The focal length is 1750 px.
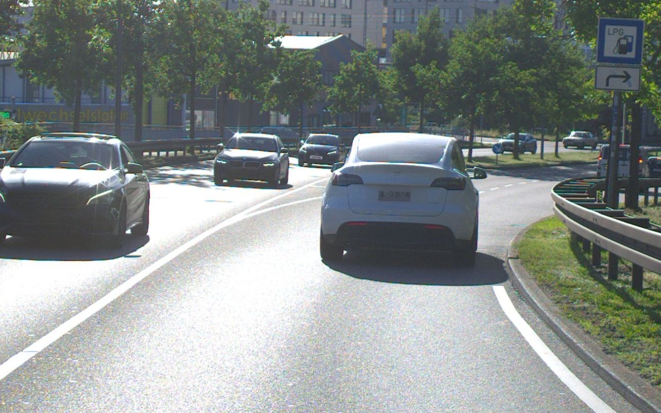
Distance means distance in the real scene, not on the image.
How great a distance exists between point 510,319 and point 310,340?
2546 millimetres

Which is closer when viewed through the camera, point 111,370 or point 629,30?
point 111,370

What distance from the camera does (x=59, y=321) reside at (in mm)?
14361

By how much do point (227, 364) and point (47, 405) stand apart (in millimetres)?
2143

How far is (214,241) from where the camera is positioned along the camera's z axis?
81.3 ft

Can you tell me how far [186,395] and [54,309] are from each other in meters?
5.14

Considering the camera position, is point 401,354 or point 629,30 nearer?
point 401,354

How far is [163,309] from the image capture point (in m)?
15.3

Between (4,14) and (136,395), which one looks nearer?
(136,395)

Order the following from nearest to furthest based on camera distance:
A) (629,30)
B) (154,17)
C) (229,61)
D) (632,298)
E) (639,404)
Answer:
(639,404) → (632,298) → (629,30) → (154,17) → (229,61)

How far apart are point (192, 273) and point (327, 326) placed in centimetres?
512

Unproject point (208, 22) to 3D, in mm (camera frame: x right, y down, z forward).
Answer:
(-4707, -7064, 67215)

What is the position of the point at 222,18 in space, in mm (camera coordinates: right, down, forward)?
(-4105, -7087, 66240)

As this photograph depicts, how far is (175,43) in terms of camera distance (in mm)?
62513

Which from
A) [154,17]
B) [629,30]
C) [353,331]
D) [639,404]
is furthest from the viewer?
[154,17]

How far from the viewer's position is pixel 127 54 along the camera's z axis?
53986 millimetres

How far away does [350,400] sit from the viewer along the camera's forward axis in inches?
403

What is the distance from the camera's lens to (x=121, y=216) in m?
22.8

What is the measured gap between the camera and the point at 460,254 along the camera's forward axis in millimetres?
20523

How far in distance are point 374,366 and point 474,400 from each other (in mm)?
1329

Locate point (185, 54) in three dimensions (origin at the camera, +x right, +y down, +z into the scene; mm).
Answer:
(-5296, -5518, 63763)

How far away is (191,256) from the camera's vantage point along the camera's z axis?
2169 cm

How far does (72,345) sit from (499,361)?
3.07 m
